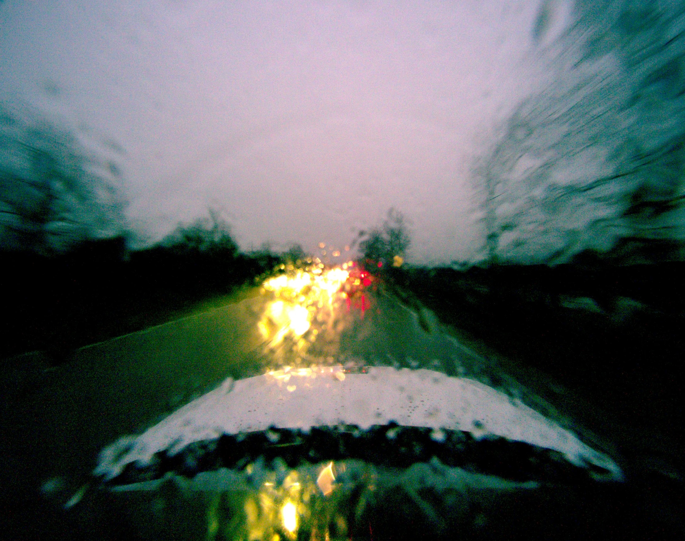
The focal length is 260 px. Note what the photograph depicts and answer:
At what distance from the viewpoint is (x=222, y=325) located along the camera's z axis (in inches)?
286

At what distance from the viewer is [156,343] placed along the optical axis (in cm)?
556

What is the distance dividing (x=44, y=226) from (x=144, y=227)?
3.60 meters

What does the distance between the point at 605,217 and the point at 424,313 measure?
521 centimetres

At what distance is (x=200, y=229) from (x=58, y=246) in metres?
9.94

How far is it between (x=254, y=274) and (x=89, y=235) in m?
15.9

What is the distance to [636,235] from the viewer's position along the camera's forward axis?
5.63m

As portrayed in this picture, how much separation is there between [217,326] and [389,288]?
49.4ft

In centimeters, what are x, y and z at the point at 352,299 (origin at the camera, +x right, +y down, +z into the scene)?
(42, 228, 1936)

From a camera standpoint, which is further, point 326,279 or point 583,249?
point 326,279

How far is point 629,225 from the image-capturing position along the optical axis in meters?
5.64

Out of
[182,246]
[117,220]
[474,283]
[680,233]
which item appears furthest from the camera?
[182,246]

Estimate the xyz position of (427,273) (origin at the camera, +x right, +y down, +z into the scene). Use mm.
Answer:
(7260, 417, 23051)

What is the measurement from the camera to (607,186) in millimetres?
6656

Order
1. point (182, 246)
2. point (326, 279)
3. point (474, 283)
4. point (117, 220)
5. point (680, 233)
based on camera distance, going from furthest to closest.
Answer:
point (326, 279), point (182, 246), point (474, 283), point (117, 220), point (680, 233)

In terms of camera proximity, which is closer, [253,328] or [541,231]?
[253,328]

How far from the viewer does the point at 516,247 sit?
1062cm

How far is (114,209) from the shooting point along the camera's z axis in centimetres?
1152

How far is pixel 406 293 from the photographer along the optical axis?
17570mm

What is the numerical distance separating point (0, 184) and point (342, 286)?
15.9 m

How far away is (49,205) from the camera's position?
9.37 metres

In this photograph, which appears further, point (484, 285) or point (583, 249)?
point (484, 285)

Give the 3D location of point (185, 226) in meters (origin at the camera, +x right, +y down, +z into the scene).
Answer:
(-11.22, -2.89, 17.79)
